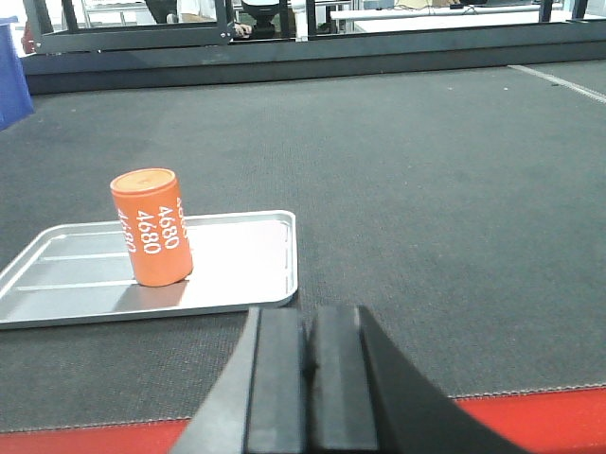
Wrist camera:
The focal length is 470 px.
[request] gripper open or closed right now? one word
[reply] Closed
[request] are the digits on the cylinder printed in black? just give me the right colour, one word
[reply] White
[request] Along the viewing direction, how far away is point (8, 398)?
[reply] 27.4 cm
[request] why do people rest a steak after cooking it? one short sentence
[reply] Resting helps the meat hold on to its juices when it's cut.
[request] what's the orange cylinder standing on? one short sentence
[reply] The orange cylinder is standing on the shallow silver tray.
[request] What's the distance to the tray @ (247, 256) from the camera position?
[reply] 39.7 cm
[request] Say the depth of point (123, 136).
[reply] 72.6 cm
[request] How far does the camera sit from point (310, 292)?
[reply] 34.9 cm
